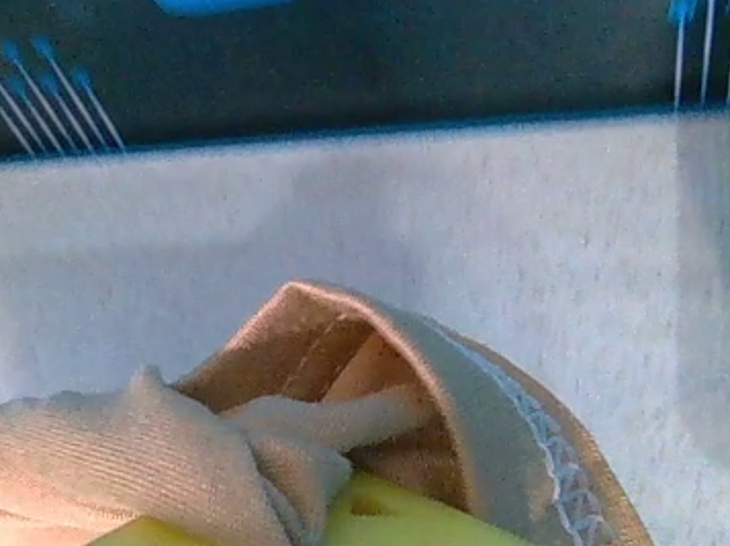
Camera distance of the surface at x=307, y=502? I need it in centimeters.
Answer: 7.8
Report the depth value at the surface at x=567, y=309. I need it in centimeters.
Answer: 55.2
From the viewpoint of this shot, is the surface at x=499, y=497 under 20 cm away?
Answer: yes
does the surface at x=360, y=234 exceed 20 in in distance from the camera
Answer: yes
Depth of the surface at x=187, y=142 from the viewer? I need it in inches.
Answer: 29.6
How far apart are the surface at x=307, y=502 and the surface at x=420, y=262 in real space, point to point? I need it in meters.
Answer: 0.526
